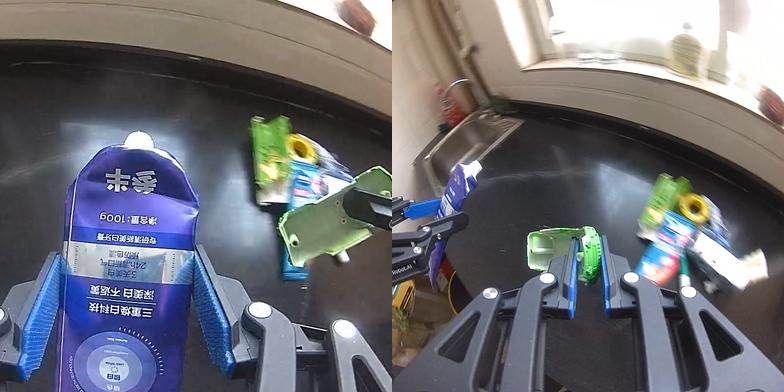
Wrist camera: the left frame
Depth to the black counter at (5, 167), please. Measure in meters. Close to 0.318 meters.
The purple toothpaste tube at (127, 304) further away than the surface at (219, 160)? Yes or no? No.
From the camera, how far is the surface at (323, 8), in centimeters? Somewhere near 38.8 centimeters.
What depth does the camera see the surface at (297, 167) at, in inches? The surface at (297, 167) sits about 14.2 inches away.
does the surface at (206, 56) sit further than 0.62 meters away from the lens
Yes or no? No.
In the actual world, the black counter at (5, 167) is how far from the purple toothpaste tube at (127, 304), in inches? Roughly 12.2 inches.
